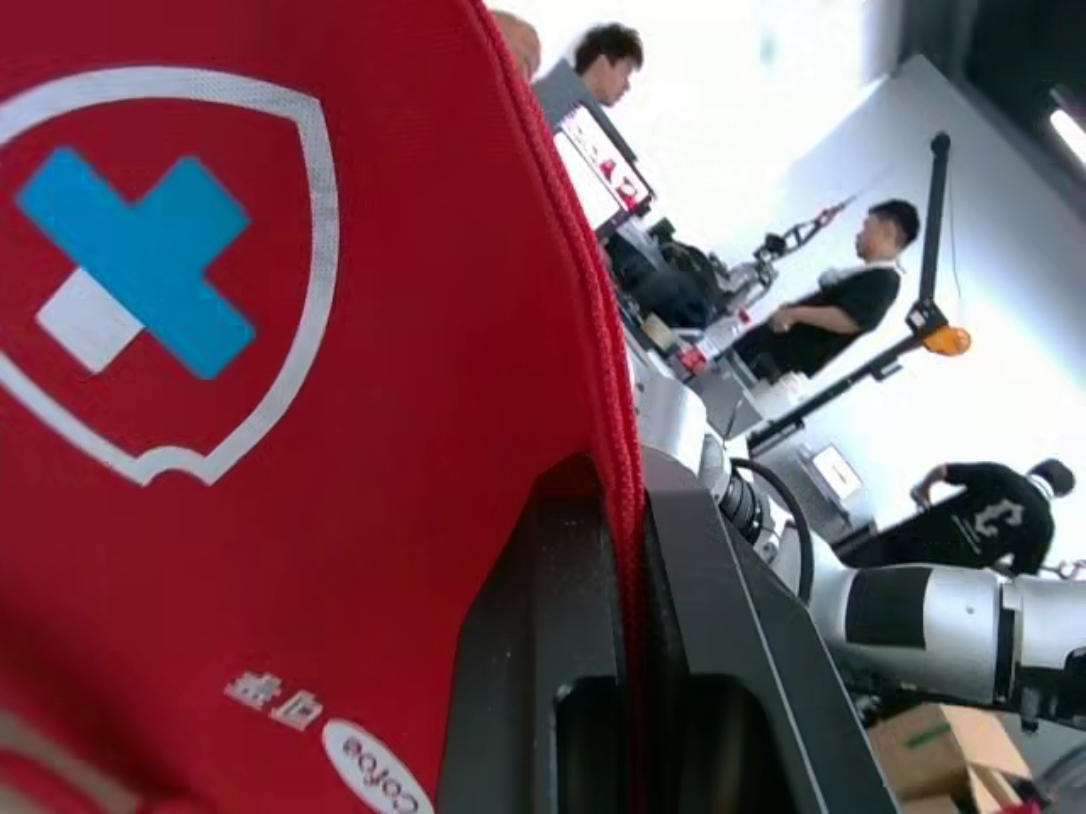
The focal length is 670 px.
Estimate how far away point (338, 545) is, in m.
0.128
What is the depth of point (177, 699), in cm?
16.4
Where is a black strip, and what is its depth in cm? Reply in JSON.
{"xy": [884, 618], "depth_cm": 35.9}
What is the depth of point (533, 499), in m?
0.073
